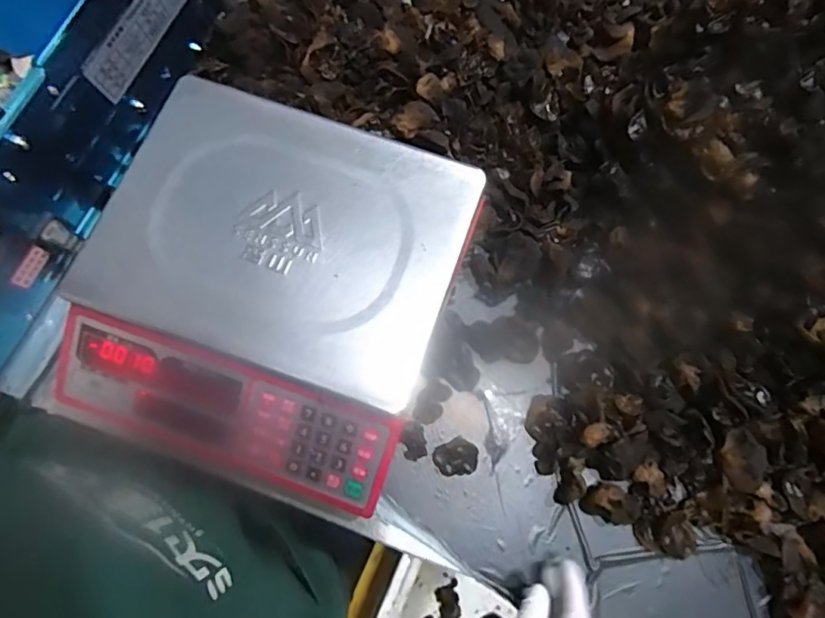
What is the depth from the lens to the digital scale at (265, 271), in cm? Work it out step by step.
Edges: (314, 115), (191, 462)
Physical size parallel to the image plane ≈ 32.2 cm
Size in pixels = √((314 − 191)² + (462 − 115)²) = 368 px
Focal length ≈ 540 px
Depth = focal length × physical size ÷ size in pixels = 540 × 32.2 ÷ 368 = 47.2 cm
